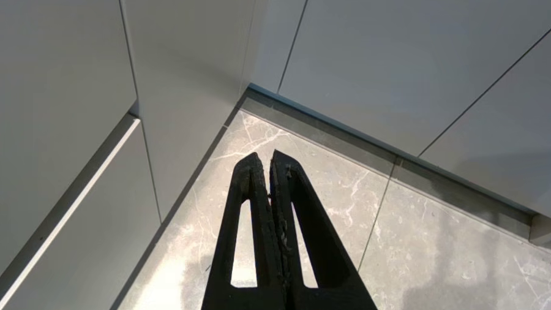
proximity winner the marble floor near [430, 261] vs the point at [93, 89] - the point at [93, 89]
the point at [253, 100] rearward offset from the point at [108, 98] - 666 millimeters
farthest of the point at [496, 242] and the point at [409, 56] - the point at [496, 242]
